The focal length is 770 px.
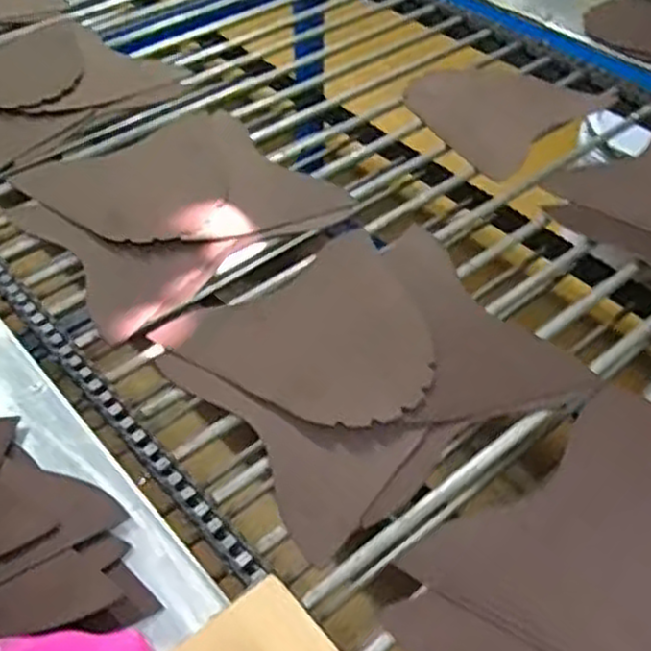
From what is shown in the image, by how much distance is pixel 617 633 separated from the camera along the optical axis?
530 mm

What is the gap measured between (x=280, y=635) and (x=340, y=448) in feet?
0.580

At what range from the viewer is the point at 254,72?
3.550ft

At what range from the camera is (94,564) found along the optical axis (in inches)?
22.17

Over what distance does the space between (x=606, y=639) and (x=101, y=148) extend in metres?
0.757

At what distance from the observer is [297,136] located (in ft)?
3.242

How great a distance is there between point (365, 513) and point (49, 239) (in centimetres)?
47.1

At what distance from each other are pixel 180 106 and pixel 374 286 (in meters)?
0.400

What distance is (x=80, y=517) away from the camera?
59.2 cm

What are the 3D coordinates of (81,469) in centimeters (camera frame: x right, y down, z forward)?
(-20.0, 11.7, 62.5)

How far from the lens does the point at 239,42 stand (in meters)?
1.153

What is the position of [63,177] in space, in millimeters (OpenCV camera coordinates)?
(-309, -175, 905)

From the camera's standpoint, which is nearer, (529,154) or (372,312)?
(372,312)

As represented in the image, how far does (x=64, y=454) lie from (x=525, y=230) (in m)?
0.535

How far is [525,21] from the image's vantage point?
1164mm

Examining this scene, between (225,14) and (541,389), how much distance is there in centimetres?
83.4

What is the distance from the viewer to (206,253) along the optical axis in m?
0.820

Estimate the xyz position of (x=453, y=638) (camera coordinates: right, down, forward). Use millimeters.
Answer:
(89, 218, 535)

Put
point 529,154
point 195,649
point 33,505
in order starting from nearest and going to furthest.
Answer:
point 195,649, point 33,505, point 529,154

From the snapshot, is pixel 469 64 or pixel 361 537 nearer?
pixel 361 537

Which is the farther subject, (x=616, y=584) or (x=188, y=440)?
(x=188, y=440)

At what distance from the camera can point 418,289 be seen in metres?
0.780

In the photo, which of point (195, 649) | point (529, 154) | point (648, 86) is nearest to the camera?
point (195, 649)
